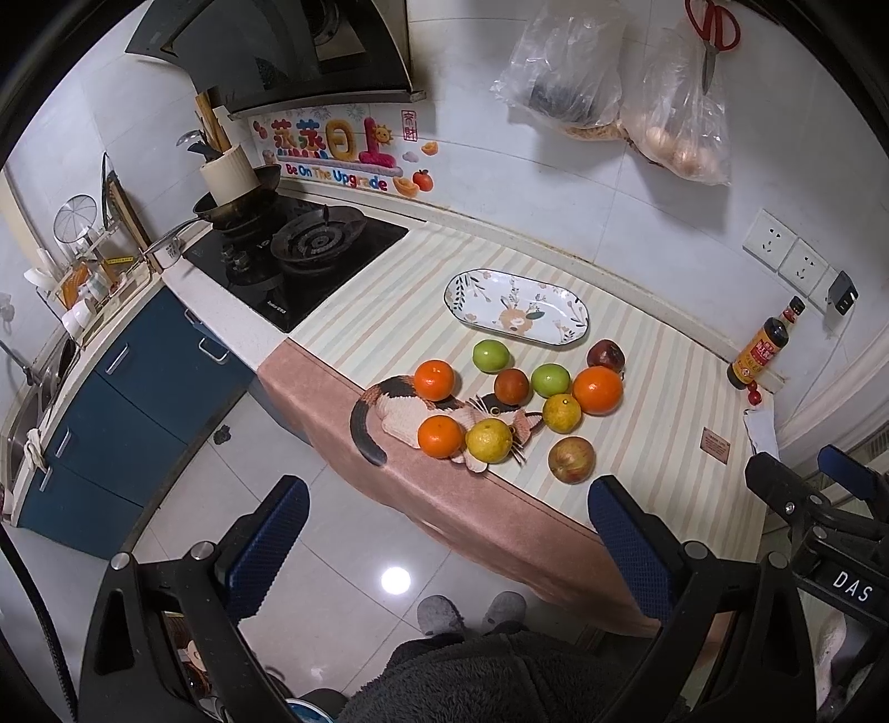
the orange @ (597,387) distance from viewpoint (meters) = 0.482
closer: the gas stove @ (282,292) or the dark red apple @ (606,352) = dark red apple
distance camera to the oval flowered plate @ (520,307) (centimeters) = 64.6
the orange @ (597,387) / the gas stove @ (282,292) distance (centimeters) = 67.3
